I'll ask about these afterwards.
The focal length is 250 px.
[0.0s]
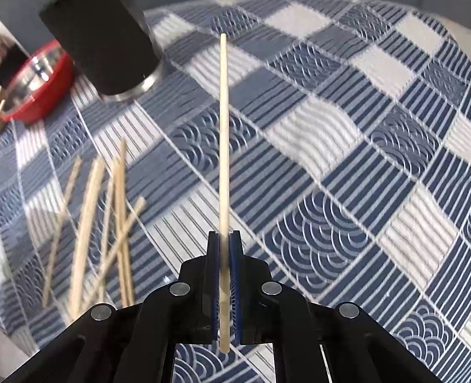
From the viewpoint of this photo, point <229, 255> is 0.11 m away.
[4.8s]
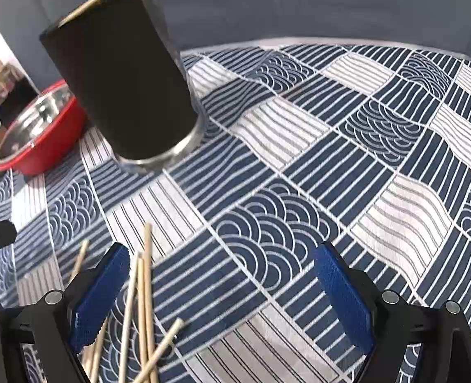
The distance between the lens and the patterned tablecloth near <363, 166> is 0.20 m.
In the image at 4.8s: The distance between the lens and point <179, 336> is 0.15 m.
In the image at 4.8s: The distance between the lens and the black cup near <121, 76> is 0.16 m.
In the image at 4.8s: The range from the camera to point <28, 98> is 0.45 m.
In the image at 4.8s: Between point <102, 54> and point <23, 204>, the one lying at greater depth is point <23, 204>.
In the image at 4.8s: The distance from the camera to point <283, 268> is 0.17 m.
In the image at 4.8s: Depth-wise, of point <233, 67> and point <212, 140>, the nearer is point <212, 140>.
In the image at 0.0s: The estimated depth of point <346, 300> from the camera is 0.18 m.
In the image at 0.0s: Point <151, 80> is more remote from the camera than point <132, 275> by 0.07 m.
